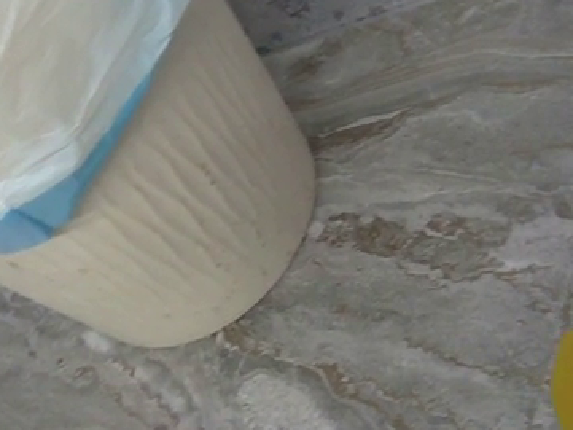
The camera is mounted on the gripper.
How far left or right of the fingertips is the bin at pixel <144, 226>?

Looks like 4.9 cm left.

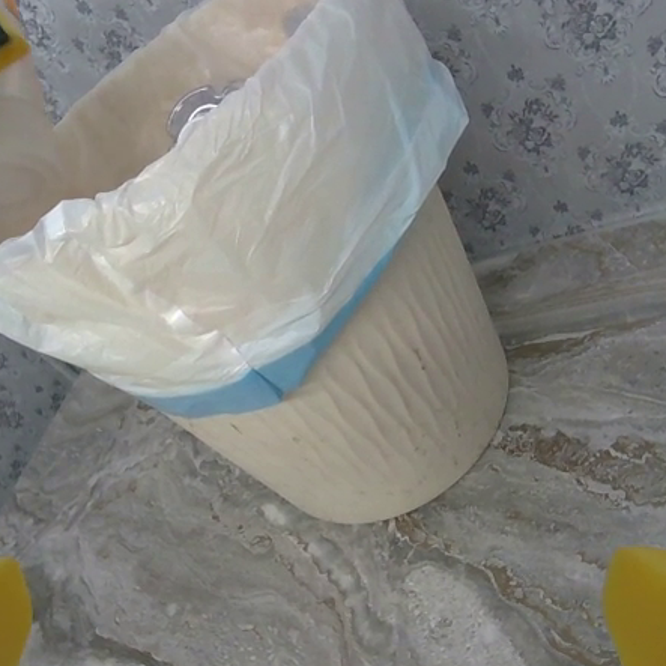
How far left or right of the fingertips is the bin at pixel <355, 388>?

Looks like 2.3 cm right.

